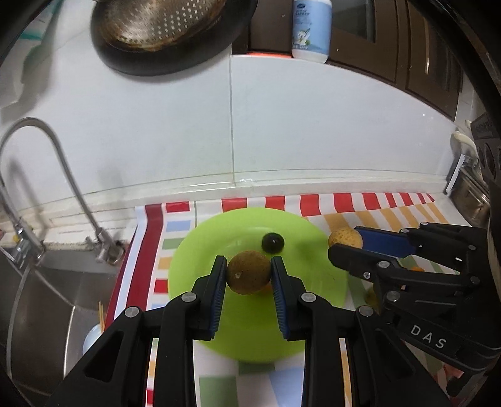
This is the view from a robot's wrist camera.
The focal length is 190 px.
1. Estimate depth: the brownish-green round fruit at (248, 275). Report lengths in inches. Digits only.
4
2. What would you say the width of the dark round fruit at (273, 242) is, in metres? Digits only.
0.03
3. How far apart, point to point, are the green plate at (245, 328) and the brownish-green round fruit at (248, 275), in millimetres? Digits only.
110
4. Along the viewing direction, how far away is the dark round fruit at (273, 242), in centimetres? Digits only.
24
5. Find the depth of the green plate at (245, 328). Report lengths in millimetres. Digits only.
176
